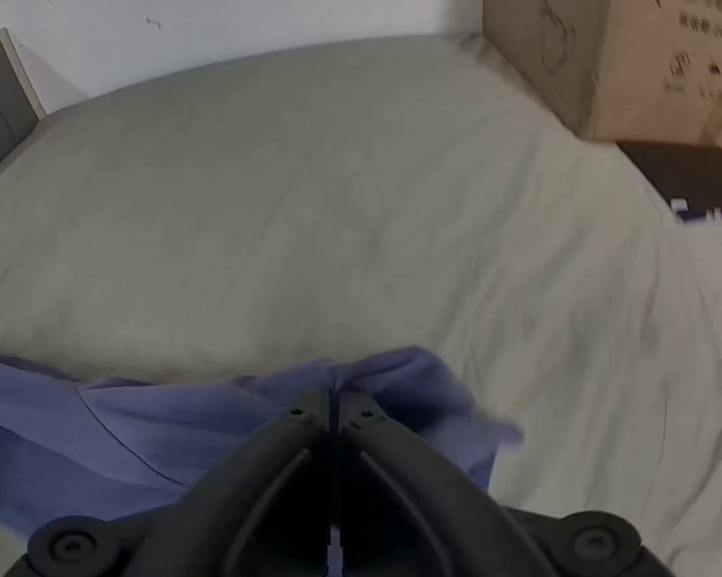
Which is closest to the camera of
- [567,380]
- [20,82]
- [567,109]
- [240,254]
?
[567,380]

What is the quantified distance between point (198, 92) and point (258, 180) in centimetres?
46.8

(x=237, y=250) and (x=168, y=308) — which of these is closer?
(x=168, y=308)

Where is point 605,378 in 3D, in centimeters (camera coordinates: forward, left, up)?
(26.4, -20.1, -8.0)

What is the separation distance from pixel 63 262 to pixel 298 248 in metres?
0.340

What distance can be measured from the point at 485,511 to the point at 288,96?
0.716 m

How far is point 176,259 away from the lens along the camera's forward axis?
0.387 metres

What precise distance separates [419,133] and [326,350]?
35.6 centimetres

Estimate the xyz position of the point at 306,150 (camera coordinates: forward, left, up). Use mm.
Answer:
(502, 76, 196)

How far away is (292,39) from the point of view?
860mm

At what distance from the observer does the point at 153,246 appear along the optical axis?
0.403 meters

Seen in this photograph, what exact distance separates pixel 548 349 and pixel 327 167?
34.2 centimetres

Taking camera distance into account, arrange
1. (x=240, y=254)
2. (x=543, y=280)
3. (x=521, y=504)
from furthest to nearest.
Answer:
1. (x=240, y=254)
2. (x=543, y=280)
3. (x=521, y=504)

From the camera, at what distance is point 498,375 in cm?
28.0

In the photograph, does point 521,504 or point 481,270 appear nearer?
point 521,504

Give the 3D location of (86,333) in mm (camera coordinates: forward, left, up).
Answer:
(330, 292, -58)

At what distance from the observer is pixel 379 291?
0.339 meters

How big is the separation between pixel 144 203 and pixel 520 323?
0.495 meters

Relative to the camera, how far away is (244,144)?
1.741ft

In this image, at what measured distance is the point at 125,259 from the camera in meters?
0.394

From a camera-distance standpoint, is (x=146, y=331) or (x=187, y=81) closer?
(x=146, y=331)

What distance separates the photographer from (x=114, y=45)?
80.2cm

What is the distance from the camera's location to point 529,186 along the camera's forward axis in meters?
0.412
